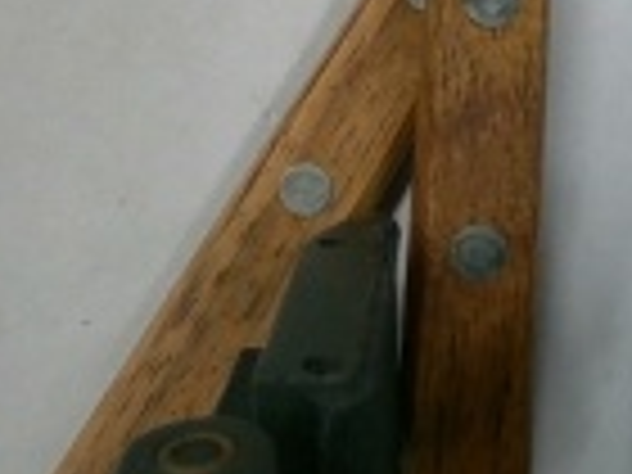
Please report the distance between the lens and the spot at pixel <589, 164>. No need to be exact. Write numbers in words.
Twelve centimetres
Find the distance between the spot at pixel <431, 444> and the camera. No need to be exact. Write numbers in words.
Nine centimetres
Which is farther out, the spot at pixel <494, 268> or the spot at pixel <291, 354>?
The spot at pixel <494, 268>
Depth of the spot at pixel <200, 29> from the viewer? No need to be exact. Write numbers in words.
Twelve centimetres
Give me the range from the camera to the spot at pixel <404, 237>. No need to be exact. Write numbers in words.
Twelve centimetres
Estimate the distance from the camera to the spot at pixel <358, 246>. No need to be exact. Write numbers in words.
Ten centimetres
